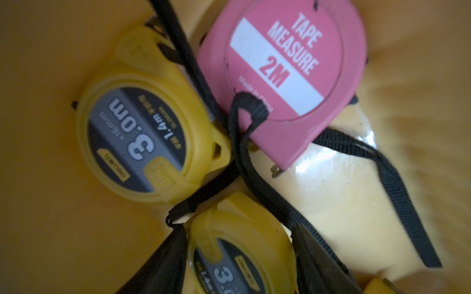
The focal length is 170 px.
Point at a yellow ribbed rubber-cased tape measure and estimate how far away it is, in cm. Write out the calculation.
Position in the image: (152, 144)
Edge pixels: (84, 157), (195, 92)
Span in pixels = √((195 − 84)² + (157 − 92)²) = 129 px
True span ≈ 5.2 cm
Distance = focal length × true span / span in pixels = 170 × 5.2 / 129 = 6.9 cm
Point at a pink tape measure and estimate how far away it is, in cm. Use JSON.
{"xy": [283, 50], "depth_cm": 5.9}
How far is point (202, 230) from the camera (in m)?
0.077
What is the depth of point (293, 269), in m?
0.074
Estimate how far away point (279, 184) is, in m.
0.098
